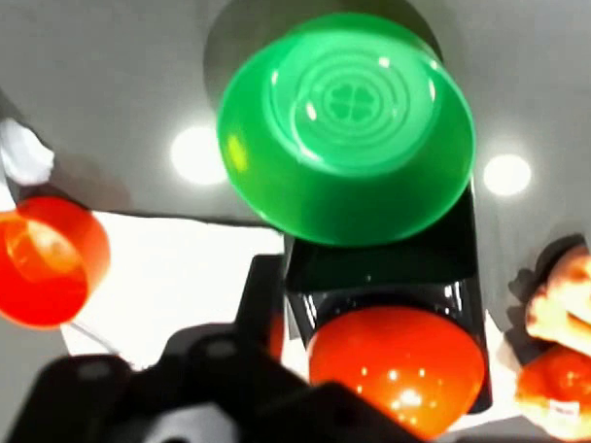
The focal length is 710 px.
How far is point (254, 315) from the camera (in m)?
0.13
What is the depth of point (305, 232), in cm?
36.0
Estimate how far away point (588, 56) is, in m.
0.34
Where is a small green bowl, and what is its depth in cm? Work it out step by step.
Location: (345, 121)
Edges: (248, 204), (443, 69)
Size in pixels = sqrt((443 - 248)^2 + (204 - 69)^2) = 237 px
Physical size: about 11.5 cm
Distance from the camera = focal length * physical size / size in pixels = 710 * 11.5 / 237 = 34.5 cm
